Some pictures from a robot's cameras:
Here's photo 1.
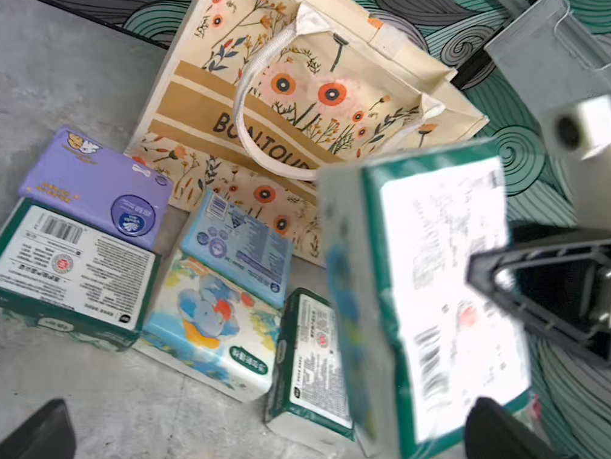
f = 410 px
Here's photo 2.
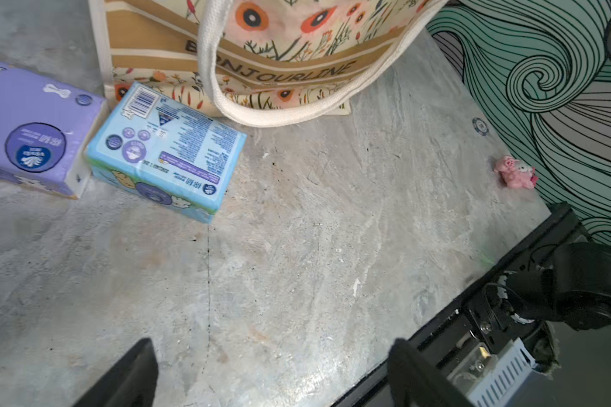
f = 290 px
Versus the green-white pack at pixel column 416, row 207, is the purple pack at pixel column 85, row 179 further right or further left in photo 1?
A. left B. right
A
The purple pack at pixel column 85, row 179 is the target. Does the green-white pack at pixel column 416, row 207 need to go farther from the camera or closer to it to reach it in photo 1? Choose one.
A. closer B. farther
B
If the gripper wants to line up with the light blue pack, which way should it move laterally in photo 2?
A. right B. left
B
